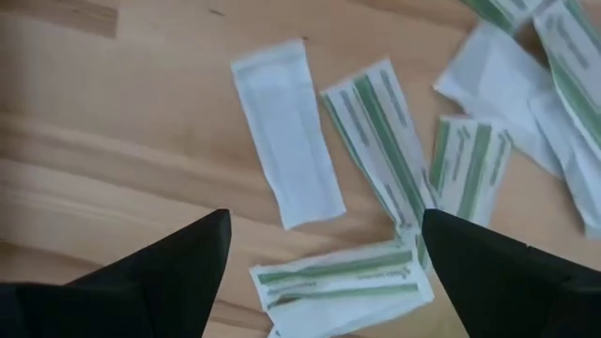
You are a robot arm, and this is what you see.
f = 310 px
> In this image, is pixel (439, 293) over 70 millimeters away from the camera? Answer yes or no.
yes
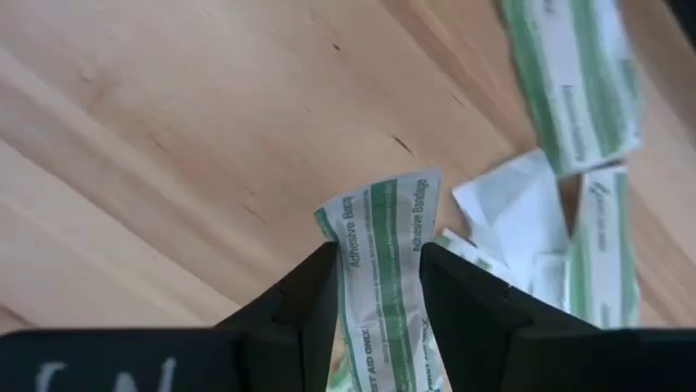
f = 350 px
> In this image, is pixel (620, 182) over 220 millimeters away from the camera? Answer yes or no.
no
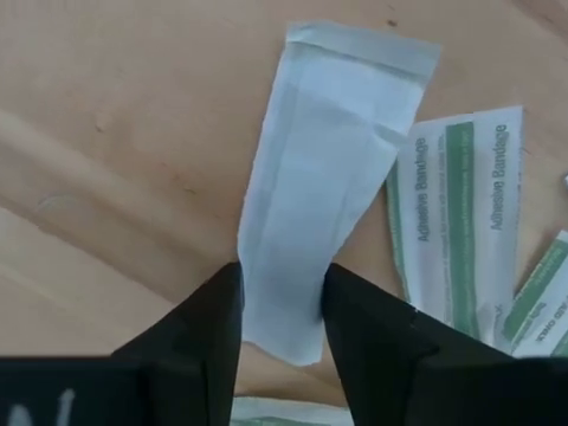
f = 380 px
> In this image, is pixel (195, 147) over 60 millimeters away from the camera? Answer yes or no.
yes
